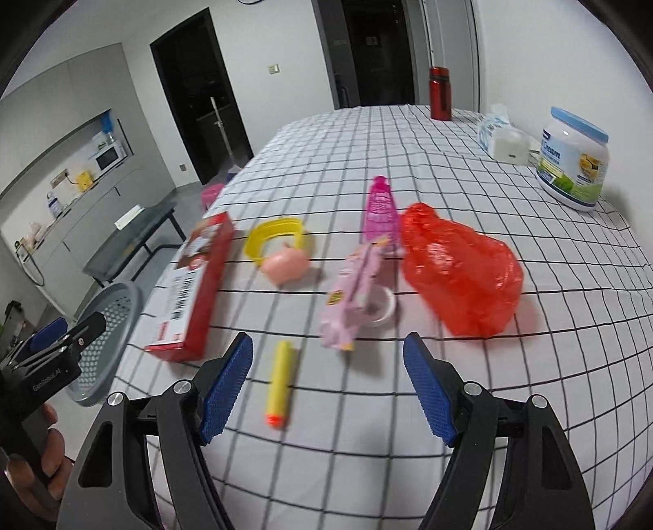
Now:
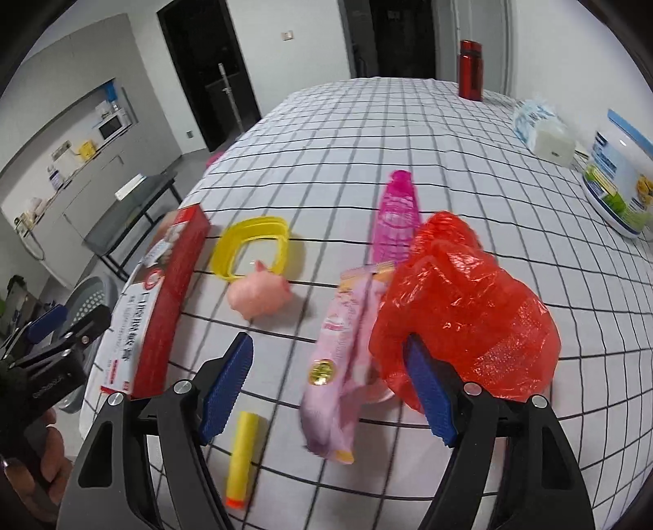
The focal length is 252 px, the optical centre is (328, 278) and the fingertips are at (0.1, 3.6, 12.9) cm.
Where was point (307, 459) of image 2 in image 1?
[331, 373]
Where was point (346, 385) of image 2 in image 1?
[351, 304]
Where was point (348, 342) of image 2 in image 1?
[352, 279]
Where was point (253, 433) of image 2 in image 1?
[287, 362]
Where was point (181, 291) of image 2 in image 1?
[218, 274]
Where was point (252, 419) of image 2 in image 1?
[286, 350]
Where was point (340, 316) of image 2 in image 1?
[348, 267]
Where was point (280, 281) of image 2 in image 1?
[302, 254]
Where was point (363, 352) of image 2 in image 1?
[363, 287]
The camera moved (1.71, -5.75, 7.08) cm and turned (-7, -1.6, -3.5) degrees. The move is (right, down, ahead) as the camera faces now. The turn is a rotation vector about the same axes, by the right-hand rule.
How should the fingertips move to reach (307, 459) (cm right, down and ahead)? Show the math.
Same point in image 1: (331, 373)
Lens distortion: too large to triangulate
Depth by eye ≈ 12.2 cm
Right of the camera ≈ -1.2 cm
Down from the camera ≈ 10.9 cm
Offset = (right, down, depth) - fingertips = (-1.2, 10.9, 12.2) - (0.1, 3.6, 12.9) = (-1.3, 7.3, -0.7) cm
Between the fingers? no
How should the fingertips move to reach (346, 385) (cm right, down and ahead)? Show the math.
Same point in image 1: (351, 304)
Lens distortion: small
Without the rotation = (351, 304) rotated by (7, 1.6, 3.5) degrees = (357, 275)
Shift in y = 275 - 385 = -110 px
Pixels from centre = 275 - 278 = -3 px
Depth = (focal length × move down - pixels from centre × move ahead) / shift = (252 × (-5.75) - (-3) × 7.08) / (-110) = (-1449 - (-21.24)) / (-110) = -1427.76 / (-110) = 13.0 cm
Right of the camera ≈ 1.0 cm
Down from the camera ≈ 5.9 cm
Offset = (right, down, depth) - fingertips = (1.0, 5.9, 13.0) - (0.1, 3.6, 12.9) = (0.9, 2.3, 0.1) cm
Between the fingers? no
